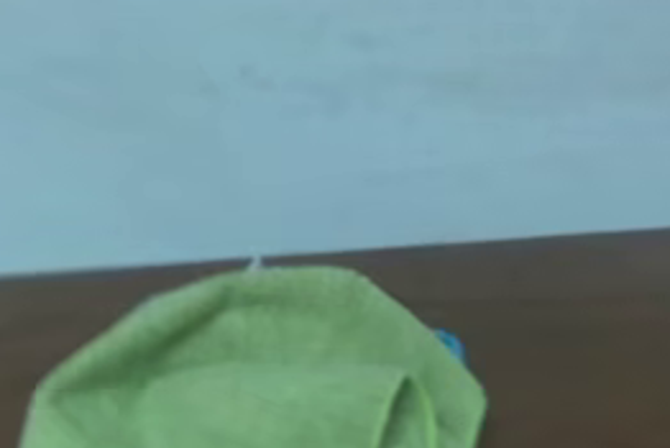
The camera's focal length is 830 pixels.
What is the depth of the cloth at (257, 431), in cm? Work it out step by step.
True span ≈ 23.6 cm
Edge pixels: (26, 431), (476, 431)
Span in the image = 476 - 26 = 450 px
Distance = focal length × true span / span in the image = 830 × 23.6 / 450 = 43.5 cm
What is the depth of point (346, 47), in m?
0.632
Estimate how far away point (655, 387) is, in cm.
50.8
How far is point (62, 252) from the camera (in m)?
0.666
